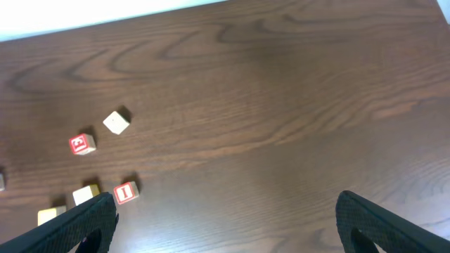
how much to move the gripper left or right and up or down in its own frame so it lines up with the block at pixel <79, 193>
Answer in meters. 0.259 to the left, 0.208 down
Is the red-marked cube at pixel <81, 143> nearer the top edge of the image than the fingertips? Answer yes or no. yes
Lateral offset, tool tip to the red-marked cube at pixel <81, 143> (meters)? 0.264 to the left
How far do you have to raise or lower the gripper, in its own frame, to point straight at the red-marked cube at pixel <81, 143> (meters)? 0.133 down
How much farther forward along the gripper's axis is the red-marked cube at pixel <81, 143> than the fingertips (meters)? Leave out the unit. 0.296
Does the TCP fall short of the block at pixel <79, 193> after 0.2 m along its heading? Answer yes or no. yes
